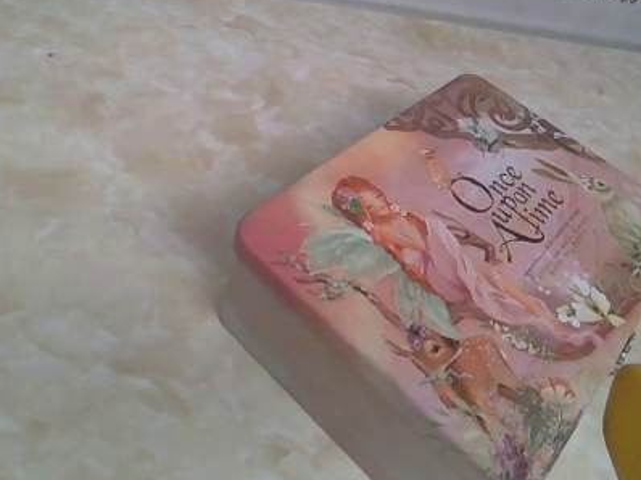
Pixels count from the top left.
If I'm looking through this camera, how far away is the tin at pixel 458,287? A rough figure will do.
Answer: Close to 322 millimetres.
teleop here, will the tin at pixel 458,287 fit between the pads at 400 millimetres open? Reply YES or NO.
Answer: YES
